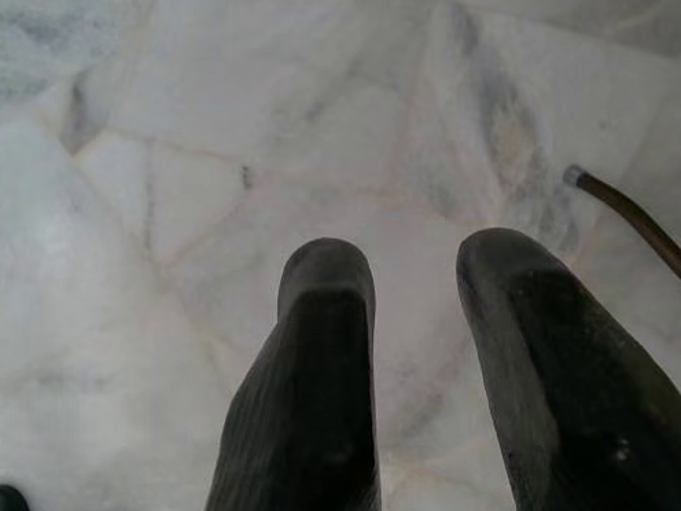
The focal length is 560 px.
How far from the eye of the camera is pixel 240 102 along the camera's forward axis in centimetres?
73.2

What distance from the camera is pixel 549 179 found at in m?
0.72

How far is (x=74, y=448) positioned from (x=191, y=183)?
0.34 meters

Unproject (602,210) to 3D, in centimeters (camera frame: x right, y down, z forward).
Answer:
(34.8, -5.9, 72.0)

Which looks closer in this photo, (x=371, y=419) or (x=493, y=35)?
(x=371, y=419)

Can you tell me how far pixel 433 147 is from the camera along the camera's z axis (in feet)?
2.37

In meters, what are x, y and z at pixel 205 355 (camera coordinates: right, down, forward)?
(-0.162, 0.120, 0.669)

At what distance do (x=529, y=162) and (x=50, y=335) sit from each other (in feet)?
2.11

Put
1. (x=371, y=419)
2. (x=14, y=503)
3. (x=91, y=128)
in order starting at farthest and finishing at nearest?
(x=91, y=128), (x=14, y=503), (x=371, y=419)

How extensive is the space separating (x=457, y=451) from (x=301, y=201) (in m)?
0.36

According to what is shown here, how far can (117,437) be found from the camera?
650mm

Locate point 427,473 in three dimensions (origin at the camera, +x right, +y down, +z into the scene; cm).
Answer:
(10.2, 25.5, 64.6)

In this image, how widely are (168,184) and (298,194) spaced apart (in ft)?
0.55

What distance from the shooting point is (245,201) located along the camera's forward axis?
2.314ft

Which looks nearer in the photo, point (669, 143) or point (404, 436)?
point (404, 436)

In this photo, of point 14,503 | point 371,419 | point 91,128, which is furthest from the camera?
point 91,128

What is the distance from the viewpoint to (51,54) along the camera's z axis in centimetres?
74.7

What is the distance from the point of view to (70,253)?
694 millimetres

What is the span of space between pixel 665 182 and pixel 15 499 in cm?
90.6

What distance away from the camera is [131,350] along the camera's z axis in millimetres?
670

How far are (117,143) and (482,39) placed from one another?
0.52 meters

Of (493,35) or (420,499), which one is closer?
(420,499)

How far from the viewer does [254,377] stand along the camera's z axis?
0.218 feet
